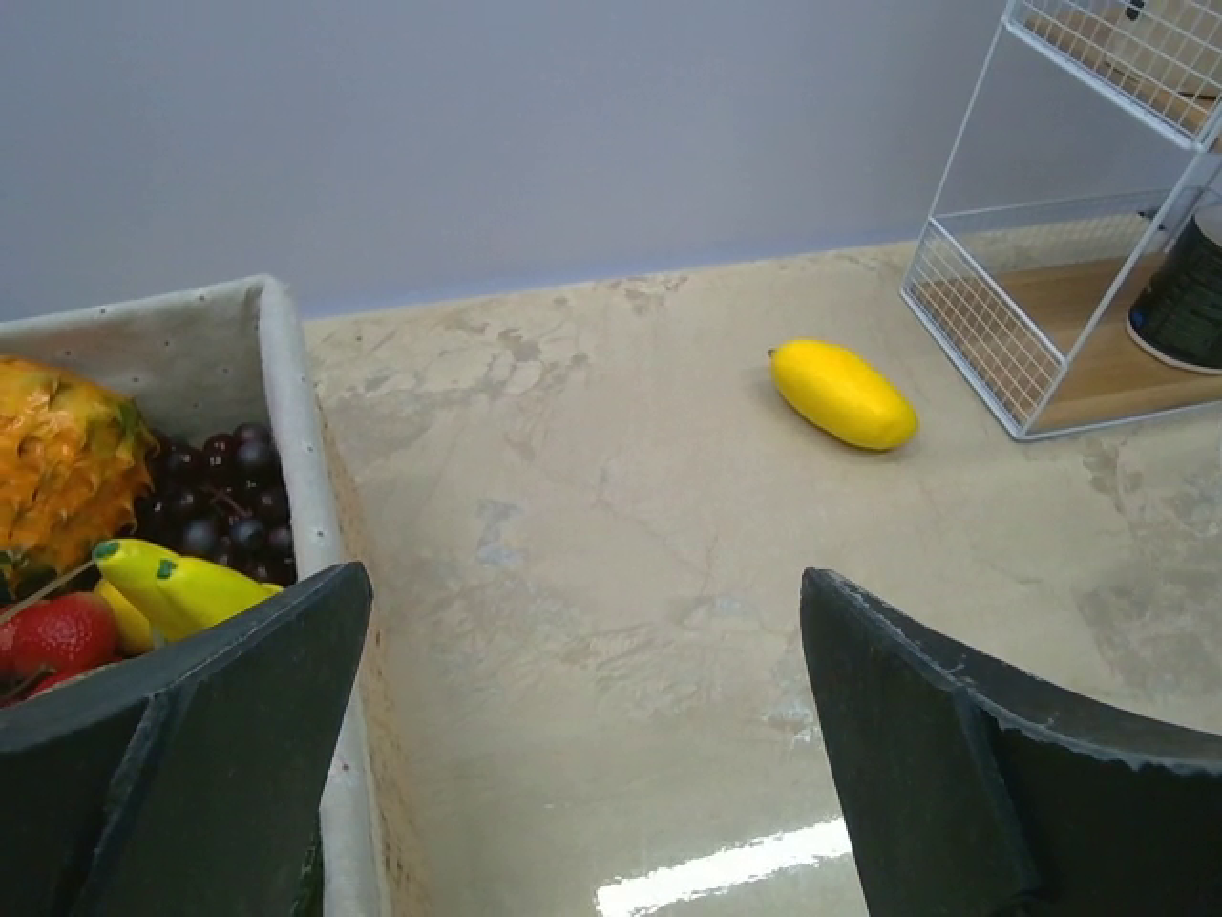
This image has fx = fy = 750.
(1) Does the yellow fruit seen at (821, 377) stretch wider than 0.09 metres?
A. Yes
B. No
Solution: B. No
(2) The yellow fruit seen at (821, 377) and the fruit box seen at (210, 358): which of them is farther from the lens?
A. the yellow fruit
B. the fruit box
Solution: A. the yellow fruit
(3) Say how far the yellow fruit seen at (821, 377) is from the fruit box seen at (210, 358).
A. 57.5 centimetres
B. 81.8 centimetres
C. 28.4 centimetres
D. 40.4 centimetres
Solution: D. 40.4 centimetres
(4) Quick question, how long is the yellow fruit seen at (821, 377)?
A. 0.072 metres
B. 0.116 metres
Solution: B. 0.116 metres
